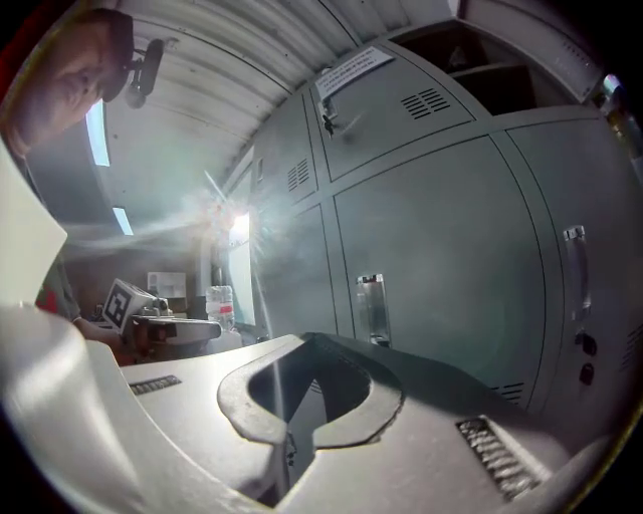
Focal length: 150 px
Not the pixel distance, the real one: how far is the surface at (313,234) from the surface at (307,146)?
1: 7.2 centimetres 2: 39.6 centimetres 3: 22.4 centimetres 4: 12.7 centimetres
-> 3
Who's closer to the camera, the surface at (309,271) or the surface at (391,231)?
1: the surface at (391,231) 2: the surface at (309,271)
-> 1
How do the surface at (313,234) and the surface at (261,274) compare, which is closer to the camera?
1: the surface at (313,234) 2: the surface at (261,274)
-> 1
